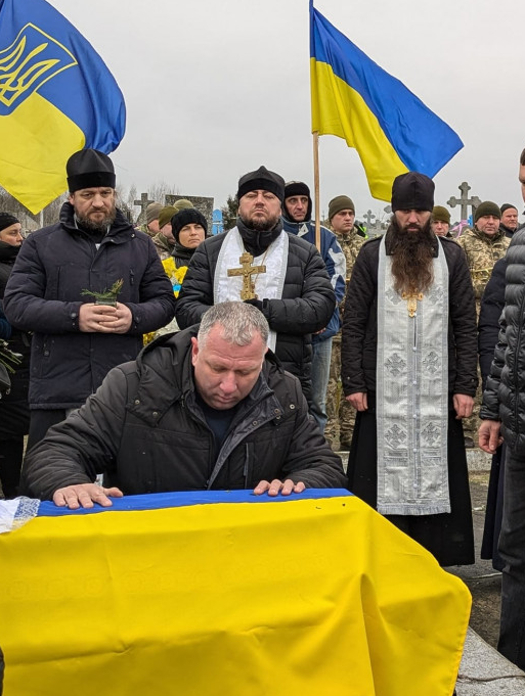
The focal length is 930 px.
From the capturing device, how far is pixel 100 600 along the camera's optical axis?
2.57 metres

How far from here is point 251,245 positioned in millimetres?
5316

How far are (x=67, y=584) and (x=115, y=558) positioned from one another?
14 cm

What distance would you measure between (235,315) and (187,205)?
5.46 m

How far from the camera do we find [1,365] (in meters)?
6.04

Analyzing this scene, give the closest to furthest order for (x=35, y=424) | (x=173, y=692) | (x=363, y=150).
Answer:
(x=173, y=692)
(x=35, y=424)
(x=363, y=150)

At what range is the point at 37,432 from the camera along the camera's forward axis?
4.98 metres

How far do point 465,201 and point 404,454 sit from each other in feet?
60.8

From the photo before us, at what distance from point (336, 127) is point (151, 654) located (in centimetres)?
483

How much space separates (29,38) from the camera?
5933mm

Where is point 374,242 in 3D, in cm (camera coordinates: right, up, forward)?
(66, 63, 548)

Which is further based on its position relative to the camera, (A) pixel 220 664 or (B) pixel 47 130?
(B) pixel 47 130

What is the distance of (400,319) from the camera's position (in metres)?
5.40

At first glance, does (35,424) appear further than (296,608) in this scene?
Yes

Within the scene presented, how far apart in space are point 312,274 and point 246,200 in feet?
1.85

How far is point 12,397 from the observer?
6.75 m

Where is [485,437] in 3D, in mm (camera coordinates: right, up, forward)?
(969, -391, 4038)

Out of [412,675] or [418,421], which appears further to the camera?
[418,421]

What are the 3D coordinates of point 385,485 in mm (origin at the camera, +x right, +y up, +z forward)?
(718, -802, 5474)

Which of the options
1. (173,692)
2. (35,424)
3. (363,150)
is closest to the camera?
(173,692)

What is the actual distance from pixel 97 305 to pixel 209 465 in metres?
1.67

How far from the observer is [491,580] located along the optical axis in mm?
5412

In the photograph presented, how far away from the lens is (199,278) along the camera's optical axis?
5375 mm
